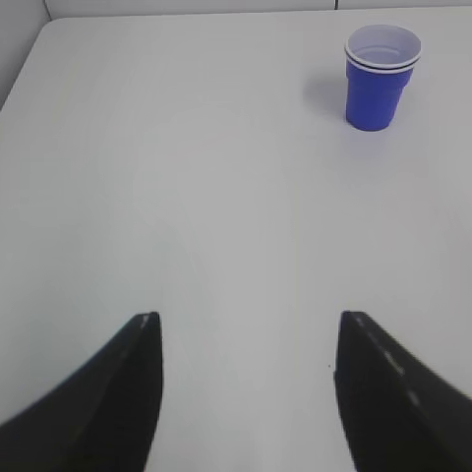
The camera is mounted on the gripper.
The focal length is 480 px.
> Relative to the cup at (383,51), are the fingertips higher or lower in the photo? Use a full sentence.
The fingertips are lower in the photo.
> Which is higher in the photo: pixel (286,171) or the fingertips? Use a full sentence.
Pixel (286,171) is higher in the photo.
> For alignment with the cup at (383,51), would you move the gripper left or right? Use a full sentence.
In the photo, the cup at (383,51) is found to the right of the gripper.
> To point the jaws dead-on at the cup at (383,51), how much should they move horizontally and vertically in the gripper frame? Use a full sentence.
The gripper should go 5.5 inches to the right and 2.2 inches up.
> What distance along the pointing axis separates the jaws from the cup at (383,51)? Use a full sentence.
In the gripper's forward direction, the gap from the tips to the cup at (383,51) measures 16.7 inches.
